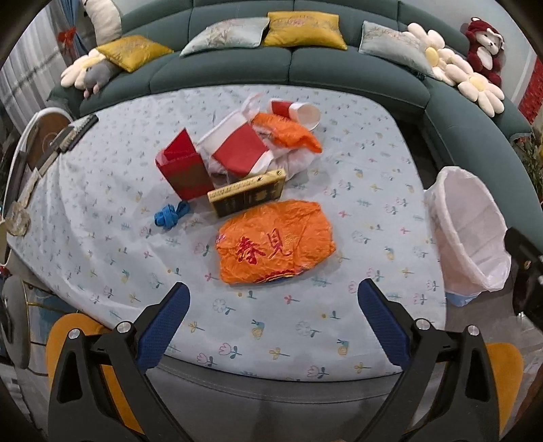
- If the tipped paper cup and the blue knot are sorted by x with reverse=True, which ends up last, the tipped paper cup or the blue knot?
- The blue knot.
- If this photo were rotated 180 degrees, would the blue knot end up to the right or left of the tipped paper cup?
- Right.
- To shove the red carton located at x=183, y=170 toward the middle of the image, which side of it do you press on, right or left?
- Left.
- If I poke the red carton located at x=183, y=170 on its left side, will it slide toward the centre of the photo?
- Yes.
